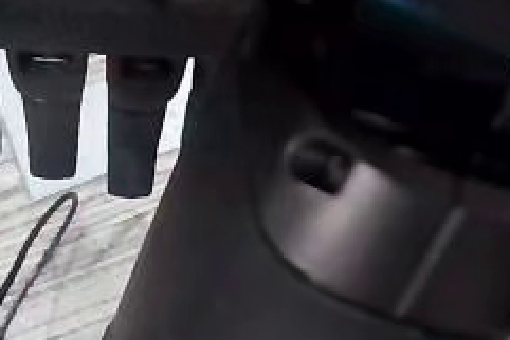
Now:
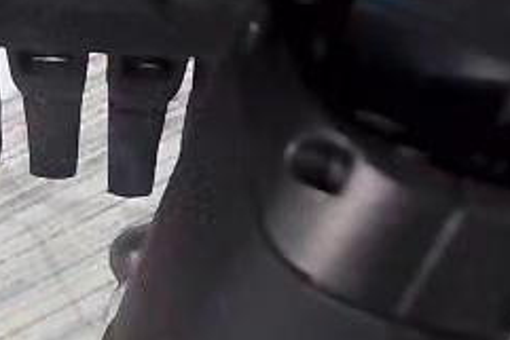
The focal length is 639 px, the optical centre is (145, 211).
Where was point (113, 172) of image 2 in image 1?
on the gripper
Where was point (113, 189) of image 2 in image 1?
on the gripper
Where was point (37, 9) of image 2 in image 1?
on the gripper
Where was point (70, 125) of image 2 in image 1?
on the gripper
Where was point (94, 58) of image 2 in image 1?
on the gripper
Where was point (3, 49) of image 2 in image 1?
on the gripper
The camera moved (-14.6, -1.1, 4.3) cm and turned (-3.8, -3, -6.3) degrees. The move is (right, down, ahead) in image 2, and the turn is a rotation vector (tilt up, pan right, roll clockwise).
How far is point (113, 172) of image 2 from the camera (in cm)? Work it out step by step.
Same point in image 1: it moves with the camera, so can't triangulate
Depth ≈ 7.6 cm
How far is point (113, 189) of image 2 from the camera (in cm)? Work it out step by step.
Same point in image 1: it moves with the camera, so can't triangulate
Depth ≈ 7.6 cm
